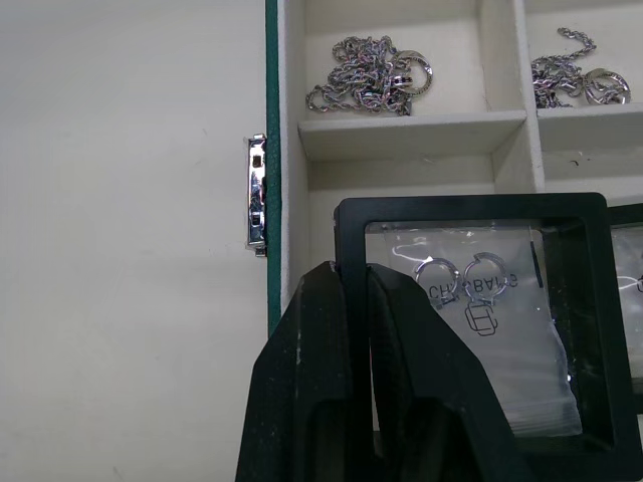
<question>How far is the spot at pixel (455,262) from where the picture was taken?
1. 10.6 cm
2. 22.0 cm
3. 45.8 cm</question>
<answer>1</answer>
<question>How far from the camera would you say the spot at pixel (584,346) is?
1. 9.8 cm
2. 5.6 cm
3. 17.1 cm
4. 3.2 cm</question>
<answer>1</answer>
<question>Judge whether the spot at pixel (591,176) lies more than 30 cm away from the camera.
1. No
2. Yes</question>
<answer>1</answer>
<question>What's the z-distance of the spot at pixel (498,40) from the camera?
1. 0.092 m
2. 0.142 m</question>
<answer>2</answer>
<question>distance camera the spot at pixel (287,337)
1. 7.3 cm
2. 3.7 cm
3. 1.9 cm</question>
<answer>1</answer>
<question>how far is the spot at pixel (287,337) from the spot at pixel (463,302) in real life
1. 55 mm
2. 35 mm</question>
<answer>1</answer>
